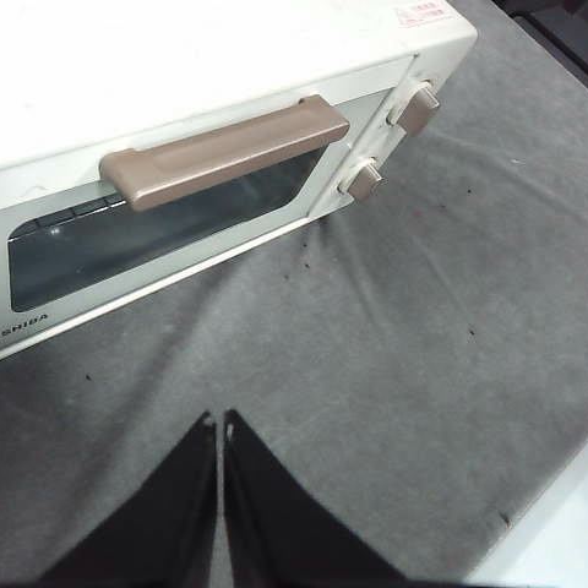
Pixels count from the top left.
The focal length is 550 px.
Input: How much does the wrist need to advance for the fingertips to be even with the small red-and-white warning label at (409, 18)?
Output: 28.2 centimeters
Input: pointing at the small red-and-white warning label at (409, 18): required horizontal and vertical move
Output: 11.6 centimeters to the right; 11.0 centimeters up
